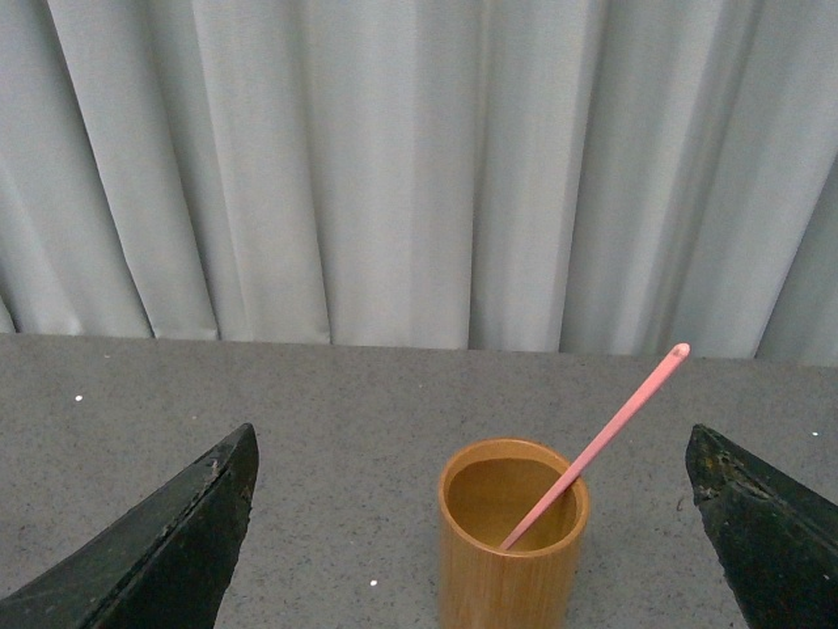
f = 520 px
For this image, determine the depth of the pink chopstick.
Answer:
25.0 cm.
How far are the tips of the gripper jaws from the cup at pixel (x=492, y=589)?
Answer:
21.2 cm.
The pink chopstick is on the left or the right of the end effector?
Answer:
Right.
